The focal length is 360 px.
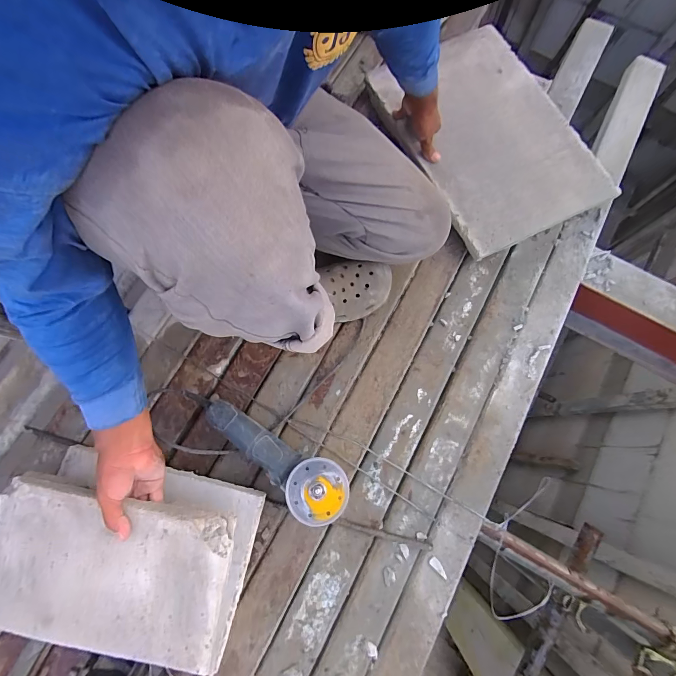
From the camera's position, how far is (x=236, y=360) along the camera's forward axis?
2.377 feet

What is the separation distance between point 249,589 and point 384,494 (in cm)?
28.3

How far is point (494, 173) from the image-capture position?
795mm

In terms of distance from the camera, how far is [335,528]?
2.114 feet

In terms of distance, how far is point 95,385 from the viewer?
452 millimetres

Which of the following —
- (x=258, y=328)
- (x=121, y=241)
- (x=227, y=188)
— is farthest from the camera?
(x=258, y=328)

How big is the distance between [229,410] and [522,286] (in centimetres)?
64.9

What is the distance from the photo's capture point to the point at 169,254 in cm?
21.0

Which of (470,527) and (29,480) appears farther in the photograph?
(470,527)

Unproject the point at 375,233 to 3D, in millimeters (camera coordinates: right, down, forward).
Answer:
(60, -168, 577)

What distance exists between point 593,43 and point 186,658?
63.68 inches

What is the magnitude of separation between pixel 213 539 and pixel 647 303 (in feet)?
3.27

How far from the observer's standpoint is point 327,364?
0.72 meters

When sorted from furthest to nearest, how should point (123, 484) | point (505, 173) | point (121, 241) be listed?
point (505, 173)
point (123, 484)
point (121, 241)

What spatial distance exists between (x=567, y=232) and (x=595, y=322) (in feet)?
1.06

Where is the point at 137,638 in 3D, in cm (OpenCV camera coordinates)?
(-28.8, 43.3, 51.6)

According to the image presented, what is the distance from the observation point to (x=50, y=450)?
2.222 feet

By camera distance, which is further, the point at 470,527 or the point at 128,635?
the point at 470,527

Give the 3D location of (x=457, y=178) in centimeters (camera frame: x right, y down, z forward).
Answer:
(26.0, -34.8, 78.2)

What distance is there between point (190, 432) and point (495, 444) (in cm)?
58.4

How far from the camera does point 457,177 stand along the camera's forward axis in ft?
2.58

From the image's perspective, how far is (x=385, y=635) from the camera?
0.60 metres
